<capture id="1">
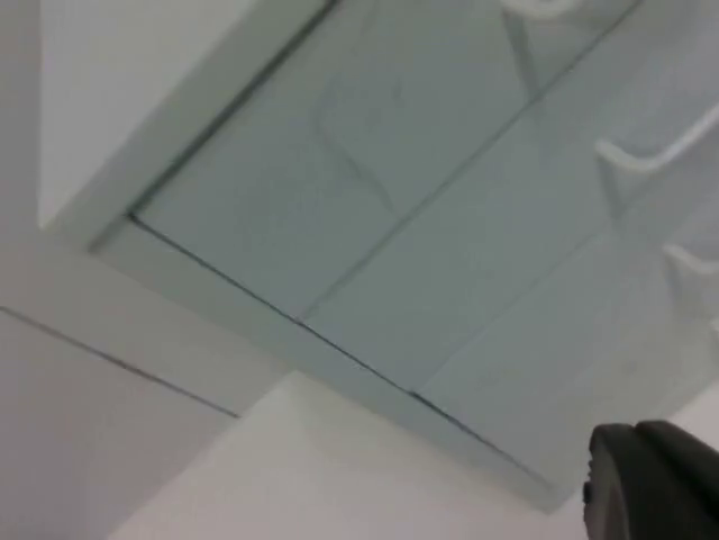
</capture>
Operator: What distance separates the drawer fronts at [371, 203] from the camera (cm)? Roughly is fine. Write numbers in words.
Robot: Twenty-four centimetres.
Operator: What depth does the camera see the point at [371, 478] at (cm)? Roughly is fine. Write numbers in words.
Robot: Fifty-three centimetres.
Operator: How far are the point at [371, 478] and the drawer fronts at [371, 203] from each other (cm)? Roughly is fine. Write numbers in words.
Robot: Thirty-four centimetres.
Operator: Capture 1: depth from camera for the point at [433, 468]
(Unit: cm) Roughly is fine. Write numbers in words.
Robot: Fifty centimetres.
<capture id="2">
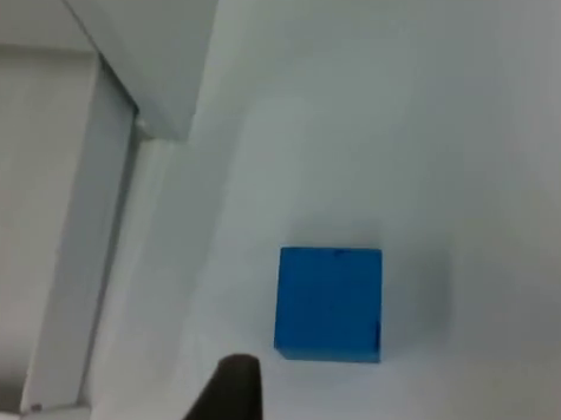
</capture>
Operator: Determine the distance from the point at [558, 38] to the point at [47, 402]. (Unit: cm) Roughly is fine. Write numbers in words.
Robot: Thirty-five centimetres.
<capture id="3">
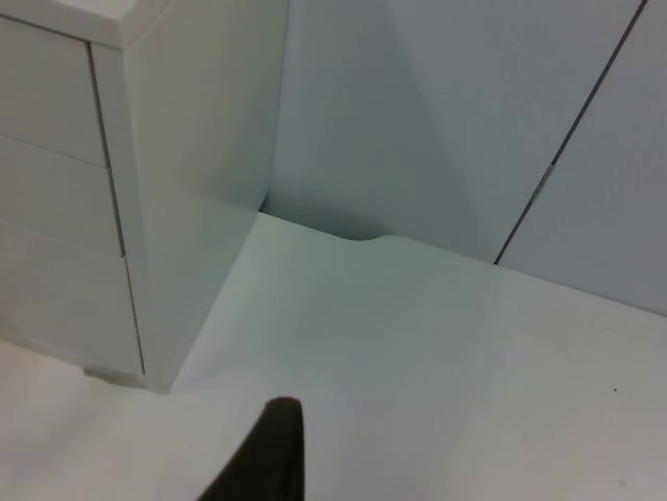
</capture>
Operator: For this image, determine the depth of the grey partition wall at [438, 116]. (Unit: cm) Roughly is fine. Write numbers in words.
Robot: Fifty-seven centimetres.
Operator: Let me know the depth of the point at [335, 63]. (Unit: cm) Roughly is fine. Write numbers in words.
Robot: Fifty-six centimetres.
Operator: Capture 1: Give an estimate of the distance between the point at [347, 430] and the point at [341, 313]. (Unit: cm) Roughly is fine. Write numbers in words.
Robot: Thirty-two centimetres.
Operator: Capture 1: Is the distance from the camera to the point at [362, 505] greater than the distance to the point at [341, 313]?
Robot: Yes.
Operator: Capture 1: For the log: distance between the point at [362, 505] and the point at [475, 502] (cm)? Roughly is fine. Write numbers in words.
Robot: Ten centimetres.
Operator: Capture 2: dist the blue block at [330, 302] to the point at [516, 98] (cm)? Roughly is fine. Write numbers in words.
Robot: Eighteen centimetres.
